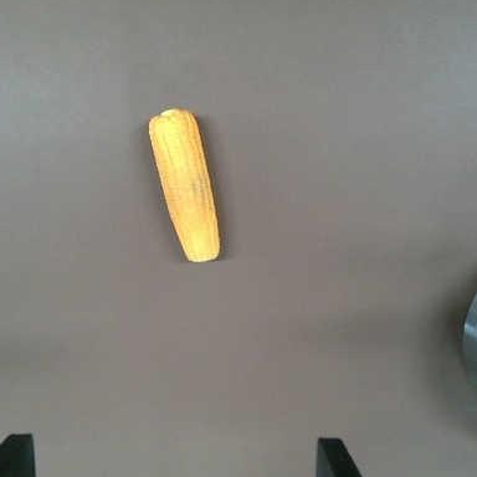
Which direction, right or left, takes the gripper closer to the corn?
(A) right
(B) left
(B)
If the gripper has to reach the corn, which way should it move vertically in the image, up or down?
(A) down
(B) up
(B)
